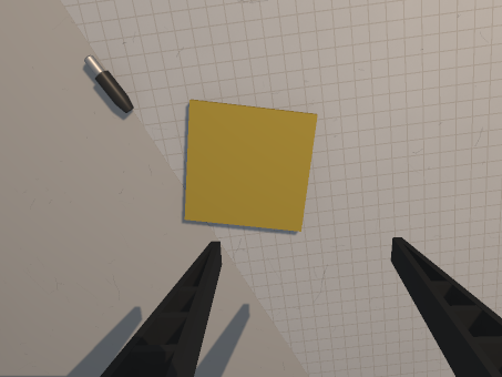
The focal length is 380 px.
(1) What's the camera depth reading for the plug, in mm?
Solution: 204 mm from the camera.
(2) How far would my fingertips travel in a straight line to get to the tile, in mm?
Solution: Roughly 100 mm.
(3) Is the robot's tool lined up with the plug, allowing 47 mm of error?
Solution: no
